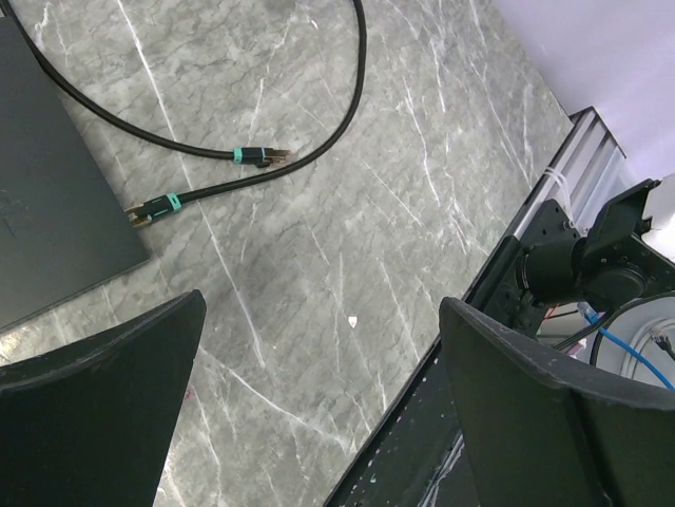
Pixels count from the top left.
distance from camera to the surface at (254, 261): 31 cm
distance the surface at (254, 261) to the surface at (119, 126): 13 cm
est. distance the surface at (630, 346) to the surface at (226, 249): 50 cm
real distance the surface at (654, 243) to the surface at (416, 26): 30 cm
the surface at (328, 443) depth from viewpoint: 31 cm
